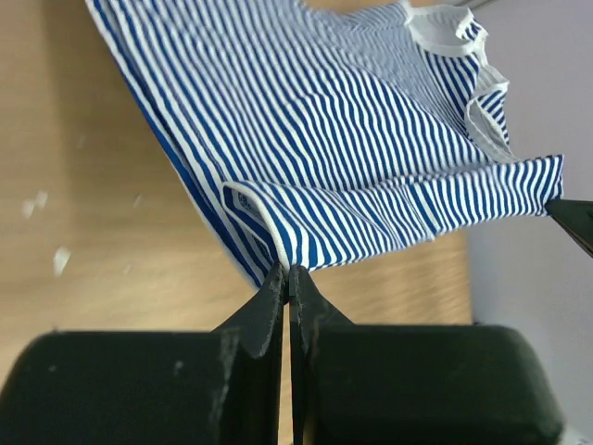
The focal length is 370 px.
**Let me know the depth of the spot at pixel (555, 201). (Unit: centimeters) Format: JSON**
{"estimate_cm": 37.5}

**The spot at pixel (517, 296) closer than the spot at pixel (216, 265)? Format: JSON**
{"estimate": false}

**Estimate how far from the lens the spot at pixel (517, 27) is. (Unit: centimeters) Format: JSON**
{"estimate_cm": 75.0}

